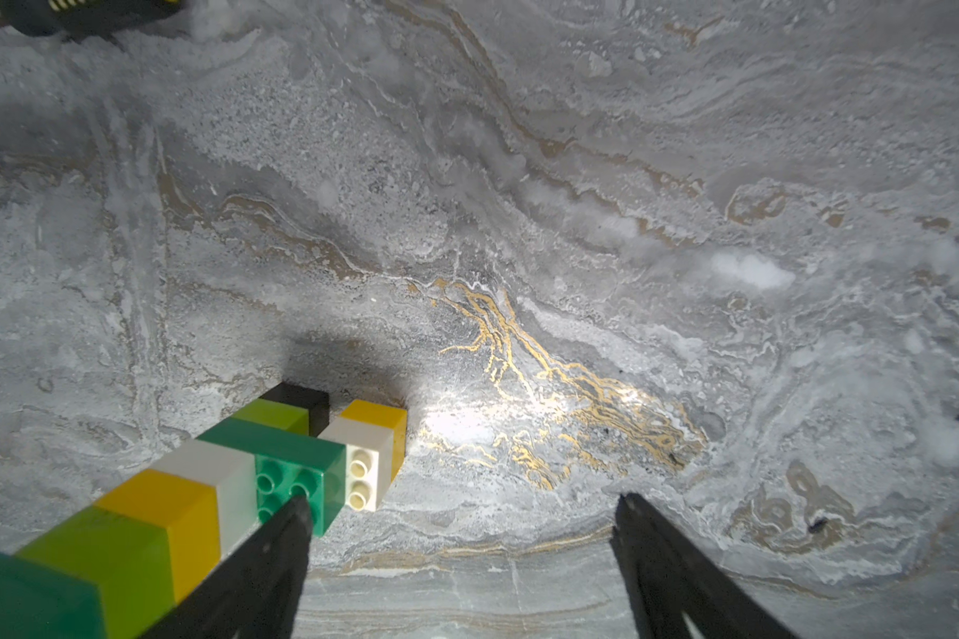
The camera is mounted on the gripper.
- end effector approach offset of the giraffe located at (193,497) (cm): 2.8
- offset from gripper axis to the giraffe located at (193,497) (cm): left by 10.5 and down by 3.1
